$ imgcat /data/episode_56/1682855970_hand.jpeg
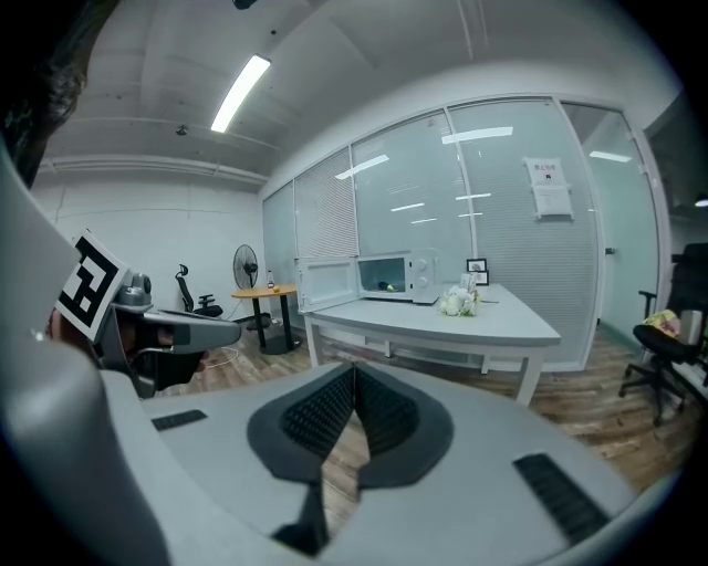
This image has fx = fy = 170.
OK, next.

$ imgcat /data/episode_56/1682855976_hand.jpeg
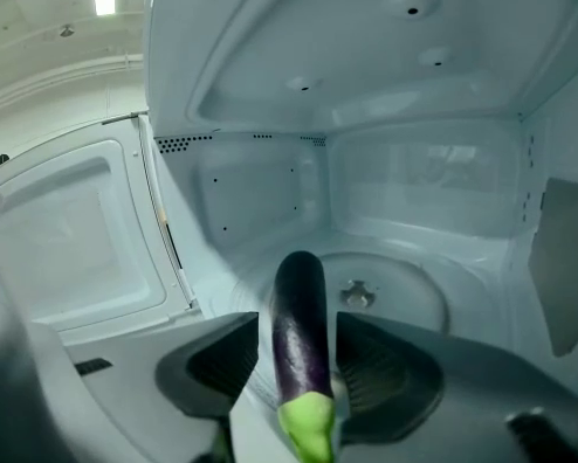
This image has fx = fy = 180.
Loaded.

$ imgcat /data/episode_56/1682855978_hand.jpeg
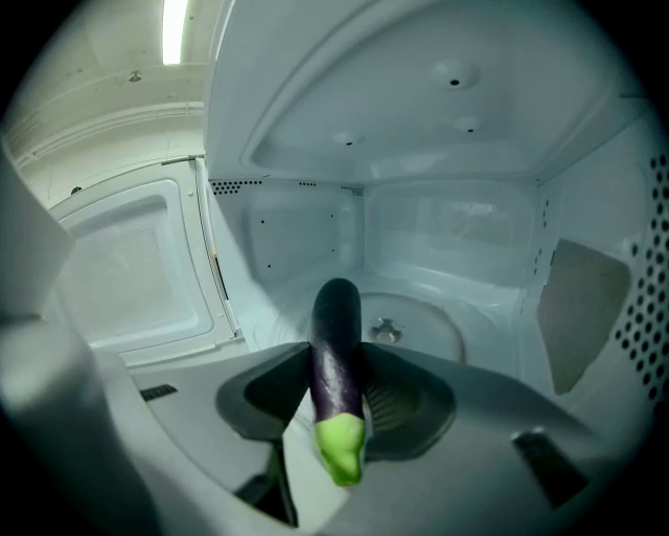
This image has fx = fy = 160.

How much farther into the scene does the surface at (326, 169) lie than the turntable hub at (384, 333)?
0.03 m
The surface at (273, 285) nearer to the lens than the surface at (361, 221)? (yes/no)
Yes
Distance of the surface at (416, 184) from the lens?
0.23 m
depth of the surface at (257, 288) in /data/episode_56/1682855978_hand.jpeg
0.20 m
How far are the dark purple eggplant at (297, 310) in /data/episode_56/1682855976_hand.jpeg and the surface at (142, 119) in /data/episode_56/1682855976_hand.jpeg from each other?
0.22 m
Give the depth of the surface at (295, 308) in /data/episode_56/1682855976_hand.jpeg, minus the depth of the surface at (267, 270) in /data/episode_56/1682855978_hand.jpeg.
-0.11 m
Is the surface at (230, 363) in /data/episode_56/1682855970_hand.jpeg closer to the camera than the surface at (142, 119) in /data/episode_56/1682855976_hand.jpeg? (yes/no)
No
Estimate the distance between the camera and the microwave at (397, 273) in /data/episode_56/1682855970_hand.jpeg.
1.00 m
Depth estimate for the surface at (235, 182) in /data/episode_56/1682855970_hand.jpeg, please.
2.52 m
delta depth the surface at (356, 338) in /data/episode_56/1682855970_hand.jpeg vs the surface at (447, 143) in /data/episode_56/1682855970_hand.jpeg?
0.81 m
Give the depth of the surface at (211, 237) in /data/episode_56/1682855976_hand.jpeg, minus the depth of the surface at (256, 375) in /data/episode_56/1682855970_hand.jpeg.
-1.10 m
